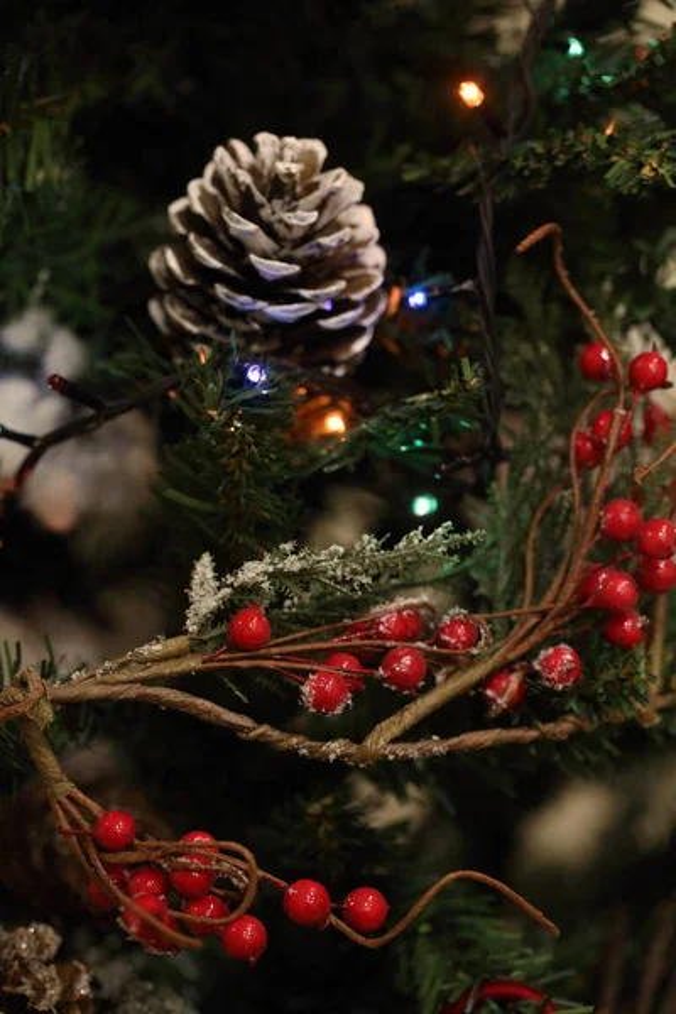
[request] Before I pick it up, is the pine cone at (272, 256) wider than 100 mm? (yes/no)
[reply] No.
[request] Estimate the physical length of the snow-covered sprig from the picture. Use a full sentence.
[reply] From one end to the other, the snow-covered sprig is roughly 71 mm.
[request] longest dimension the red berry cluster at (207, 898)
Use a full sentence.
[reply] Along its longest axis, the red berry cluster at (207, 898) measures 65 mm.
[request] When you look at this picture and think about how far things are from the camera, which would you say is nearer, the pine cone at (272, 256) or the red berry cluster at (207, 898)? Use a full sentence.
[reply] Weighing the pine cone at (272, 256) against the red berry cluster at (207, 898) for camera distance, the nearer is the red berry cluster.
